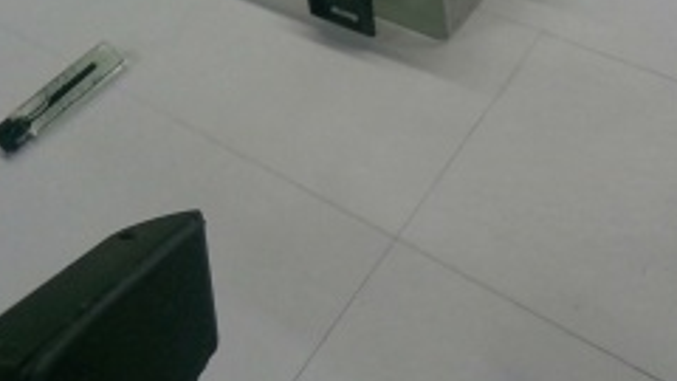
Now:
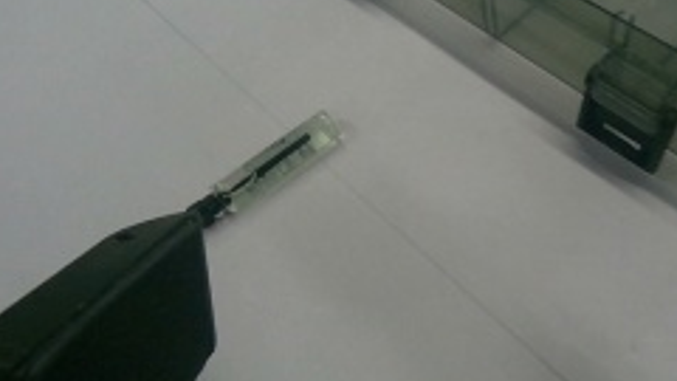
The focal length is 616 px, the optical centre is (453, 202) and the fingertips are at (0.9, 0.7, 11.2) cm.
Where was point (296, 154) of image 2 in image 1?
[86, 81]
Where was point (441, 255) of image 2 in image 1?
[214, 131]
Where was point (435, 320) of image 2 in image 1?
[212, 177]
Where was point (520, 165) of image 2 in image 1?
[273, 54]
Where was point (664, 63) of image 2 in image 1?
out of view
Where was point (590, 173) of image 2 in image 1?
[328, 49]
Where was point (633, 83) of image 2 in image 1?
out of view
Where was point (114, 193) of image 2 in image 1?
out of view
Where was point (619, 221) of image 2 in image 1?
[352, 78]
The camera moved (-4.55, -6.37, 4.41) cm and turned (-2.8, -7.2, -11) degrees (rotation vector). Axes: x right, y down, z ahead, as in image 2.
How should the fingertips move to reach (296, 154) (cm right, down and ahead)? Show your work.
In image 1: (86, 81)
Lens distortion: small
Corrected for the turn = (86, 81) rotated by (2.8, 7.2, 11) degrees = (210, 0)
Parallax in y = 0 - 154 = -154 px
Pixels from centre = 0 - 202 = -202 px
Depth = (focal length * move down - pixels from centre * move ahead) / parallax = (616 * (-6.37) - (-202) * 4.41) / (-154) = (-3923.92 - (-890.82)) / (-154) = -3033.1 / (-154) = 19.7 cm
Right of the camera = (x - centre x) * depth / focal length = (296 - 453) * 19.7 / 616 = -5.0 cm
Down from the camera = (y - centre y) * depth / focal length = (154 - 202) * 19.7 / 616 = -1.5 cm
Offset = (right, down, depth) - fingertips = (-5.0, -1.5, 19.7) - (0.9, 0.7, 11.2) = (-5.9, -2.2, 8.5) cm
Between the fingers? no
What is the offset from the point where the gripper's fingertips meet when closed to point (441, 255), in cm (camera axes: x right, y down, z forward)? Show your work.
In image 1: (214, 131)
Lens distortion: small
Corrected for the turn = (214, 131) rotated by (2.8, 7.2, 11) degrees = (317, 68)
Parallax in y = 68 - 255 = -187 px
Pixels from centre = 68 - 202 = -134 px
Depth = (focal length * move down - pixels from centre * move ahead) / parallax = (616 * (-6.37) - (-134) * 4.41) / (-187) = (-3923.92 - (-590.94)) / (-187) = -3332.98 / (-187) = 17.8 cm
Right of the camera = (x - centre x) * depth / focal length = (441 - 453) * 17.8 / 616 = -0.3 cm
Down from the camera = (y - centre y) * depth / focal length = (255 - 202) * 17.8 / 616 = 1.5 cm
Offset = (right, down, depth) - fingertips = (-0.3, 1.5, 17.8) - (0.9, 0.7, 11.2) = (-1.2, 0.8, 6.6) cm
Between the fingers? no
